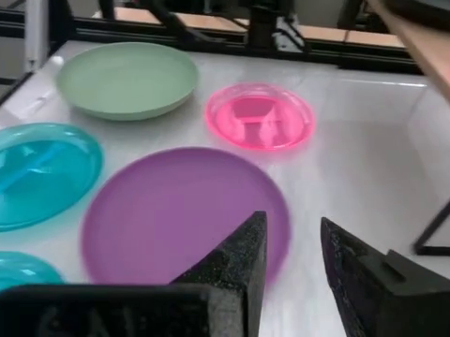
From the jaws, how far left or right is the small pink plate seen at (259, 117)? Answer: left by 11 millimetres
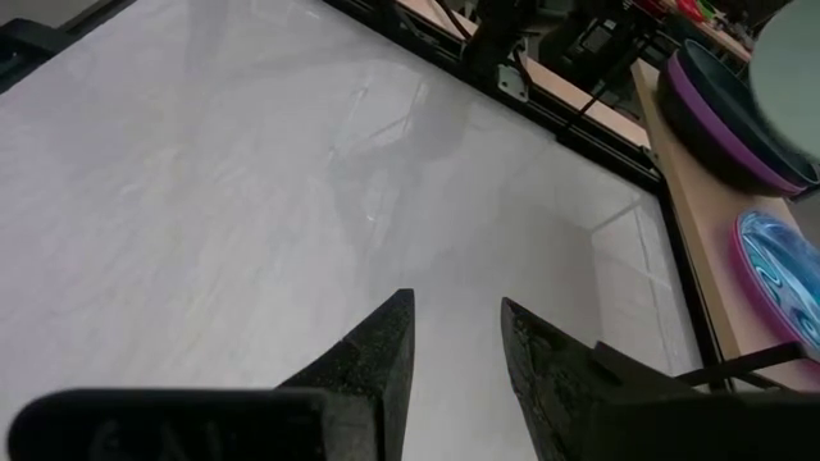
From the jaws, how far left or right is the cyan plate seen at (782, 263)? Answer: right by 300 millimetres
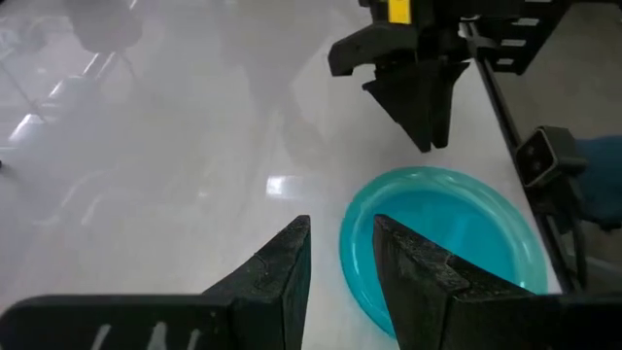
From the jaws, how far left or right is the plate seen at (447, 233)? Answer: right by 106 millimetres
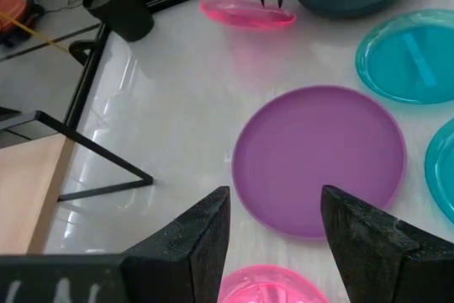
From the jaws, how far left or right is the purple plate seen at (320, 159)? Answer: right by 72 millimetres
